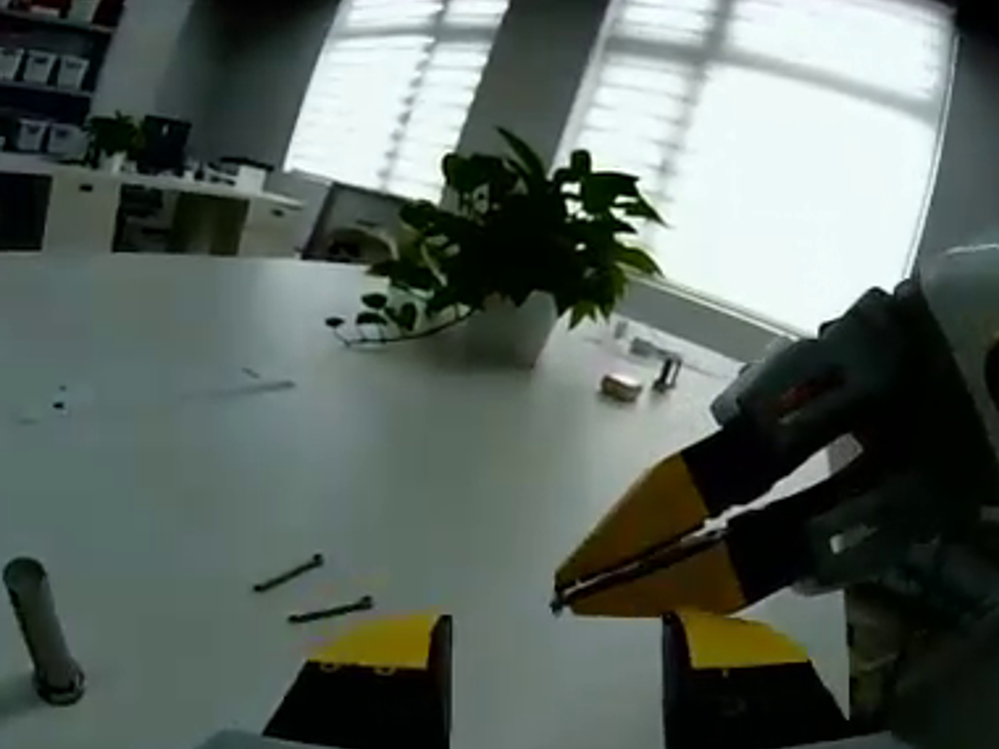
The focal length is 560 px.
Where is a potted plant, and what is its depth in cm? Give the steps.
Location: (527, 245)
Opposite edges: (407, 233), (657, 266)
Span in the image = sqrt((657 - 407)^2 + (266 - 233)^2) = 252 px
Physical span ≈ 39.0 cm
Depth = focal length * physical span / span in the image = 560 * 39.0 / 252 = 86.7 cm
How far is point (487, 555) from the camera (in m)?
0.37
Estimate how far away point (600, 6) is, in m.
2.53
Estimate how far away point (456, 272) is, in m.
0.83
